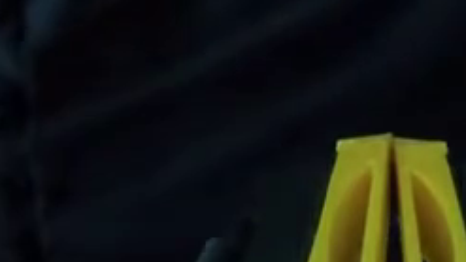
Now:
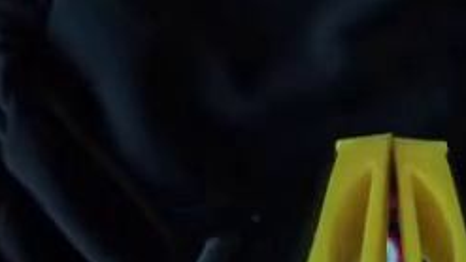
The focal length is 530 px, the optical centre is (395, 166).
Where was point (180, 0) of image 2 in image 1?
out of view
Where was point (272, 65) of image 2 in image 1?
out of view
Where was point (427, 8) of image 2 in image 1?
out of view
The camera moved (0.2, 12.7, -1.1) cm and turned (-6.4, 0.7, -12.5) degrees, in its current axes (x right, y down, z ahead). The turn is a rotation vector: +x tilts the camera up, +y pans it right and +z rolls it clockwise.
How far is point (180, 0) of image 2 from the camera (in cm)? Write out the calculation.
In image 1: out of view, so can't triangulate
Depth ≈ 21.4 cm
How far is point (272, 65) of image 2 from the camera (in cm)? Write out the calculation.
In image 1: out of view, so can't triangulate
Depth ≈ 22.8 cm
